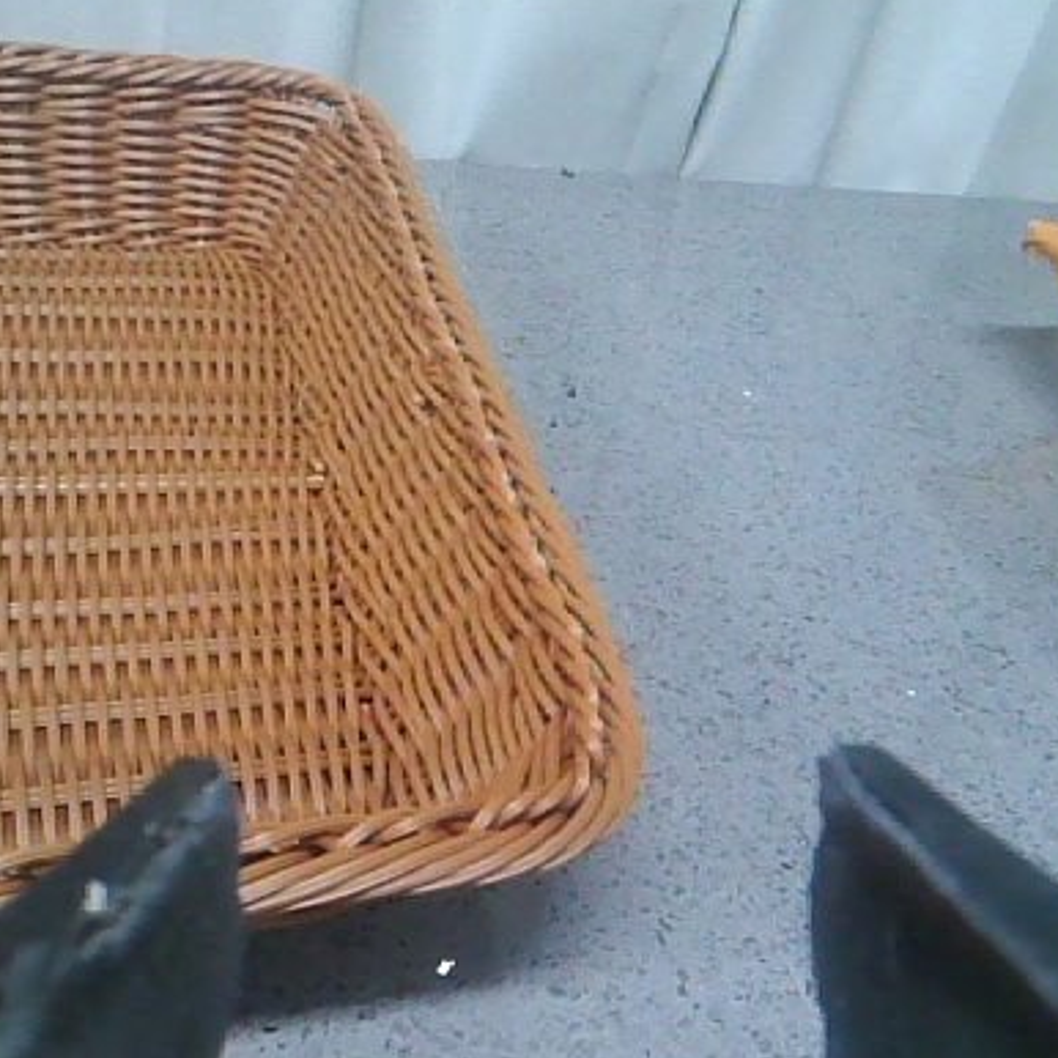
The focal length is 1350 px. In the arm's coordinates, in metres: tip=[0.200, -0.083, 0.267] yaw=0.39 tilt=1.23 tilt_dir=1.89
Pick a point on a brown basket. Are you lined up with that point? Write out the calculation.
Brown basket: at (470, 475)
Going straight down, the gripper lands: below the image
Error right in the image ≈ 0.011 m
Error up in the image ≈ 0.190 m
Image right, in the arm's axes = (cos(yaw), sin(yaw)) = (cos(0.39), sin(0.39)) = (0.925, 0.380)
Image up, in the arm's axes = (-sin(yaw), cos(yaw)) = (-0.380, 0.925)
Move = error right · image right + error up · image up = 0.011 · (0.925, 0.380) + 0.190 · (-0.380, 0.925) = (-0.062, 0.180) m
Target = tip + move = (0.200, -0.083) + (-0.062, 0.180) = (0.138, 0.097) m
Distance to move = √((-0.062)² + 0.180²) = 0.190 m
Lined up (within 0.02 m)? 0.190 ≥ 0.02, so no
